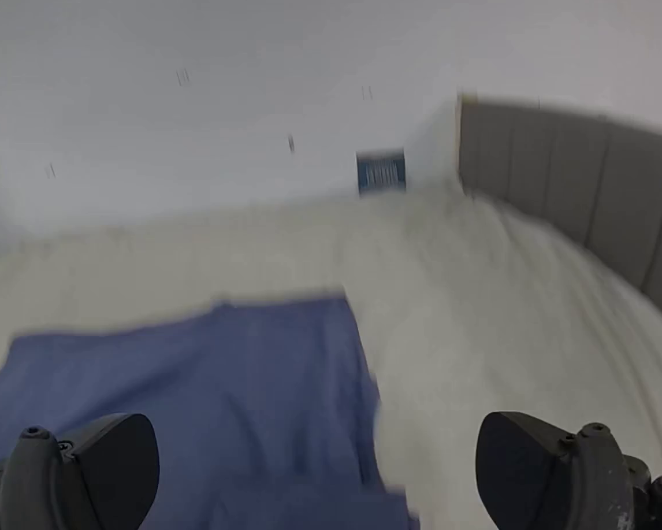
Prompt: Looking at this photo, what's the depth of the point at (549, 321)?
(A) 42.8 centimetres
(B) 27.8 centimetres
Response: A

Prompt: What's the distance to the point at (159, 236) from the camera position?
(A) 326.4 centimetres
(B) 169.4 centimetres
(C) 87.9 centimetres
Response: C

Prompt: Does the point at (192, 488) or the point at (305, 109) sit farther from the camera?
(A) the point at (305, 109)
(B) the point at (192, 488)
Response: A

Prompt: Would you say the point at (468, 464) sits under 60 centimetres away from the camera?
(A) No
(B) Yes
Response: B

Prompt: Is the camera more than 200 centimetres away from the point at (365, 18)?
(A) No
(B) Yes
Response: A

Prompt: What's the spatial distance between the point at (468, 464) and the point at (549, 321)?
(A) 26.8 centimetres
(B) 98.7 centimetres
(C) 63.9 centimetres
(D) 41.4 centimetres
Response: A

